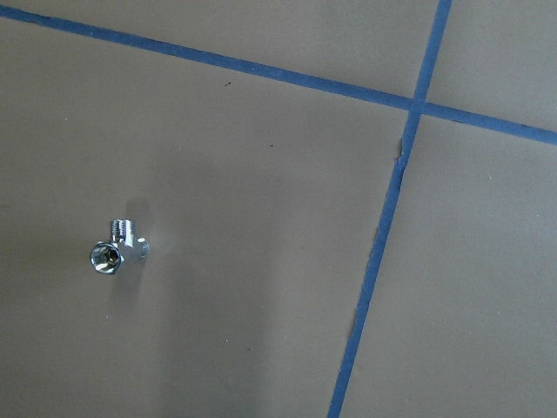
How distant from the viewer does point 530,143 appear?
330 mm

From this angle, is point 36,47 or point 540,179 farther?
point 36,47

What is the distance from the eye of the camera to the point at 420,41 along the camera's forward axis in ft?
1.094

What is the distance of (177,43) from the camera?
34.8cm

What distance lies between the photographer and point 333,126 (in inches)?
13.42

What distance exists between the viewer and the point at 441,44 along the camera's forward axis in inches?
13.08

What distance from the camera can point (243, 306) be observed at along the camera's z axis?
35.3 cm

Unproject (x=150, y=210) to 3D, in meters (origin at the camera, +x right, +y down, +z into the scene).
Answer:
(-0.114, 0.002, 0.356)

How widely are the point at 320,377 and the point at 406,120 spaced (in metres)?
0.232

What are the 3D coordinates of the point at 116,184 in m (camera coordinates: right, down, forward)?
(-0.145, -0.021, 0.357)

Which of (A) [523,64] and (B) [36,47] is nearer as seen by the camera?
(A) [523,64]

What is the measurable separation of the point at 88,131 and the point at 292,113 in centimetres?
18.2

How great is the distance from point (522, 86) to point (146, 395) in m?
0.419

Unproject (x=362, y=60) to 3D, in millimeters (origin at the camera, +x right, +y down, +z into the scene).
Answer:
(69, -123, 337)

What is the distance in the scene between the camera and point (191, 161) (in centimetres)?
35.1

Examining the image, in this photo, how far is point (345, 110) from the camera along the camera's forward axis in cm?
34.0

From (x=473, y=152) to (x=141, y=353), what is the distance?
13.24 inches

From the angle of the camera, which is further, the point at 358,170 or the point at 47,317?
the point at 47,317

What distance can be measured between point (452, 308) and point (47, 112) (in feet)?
1.288

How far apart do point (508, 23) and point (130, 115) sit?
0.327 metres

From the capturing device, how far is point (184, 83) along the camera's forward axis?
0.349 m
